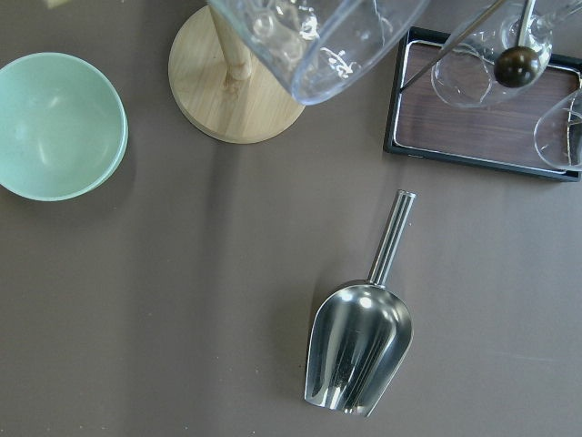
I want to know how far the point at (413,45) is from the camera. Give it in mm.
approximately 445 mm
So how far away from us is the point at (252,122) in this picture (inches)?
approximately 17.1 in
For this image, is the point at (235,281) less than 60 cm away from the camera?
yes
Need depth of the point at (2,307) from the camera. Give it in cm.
approximately 42.8 cm
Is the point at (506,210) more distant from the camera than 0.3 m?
yes
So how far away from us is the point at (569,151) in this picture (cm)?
approximately 40.6 cm
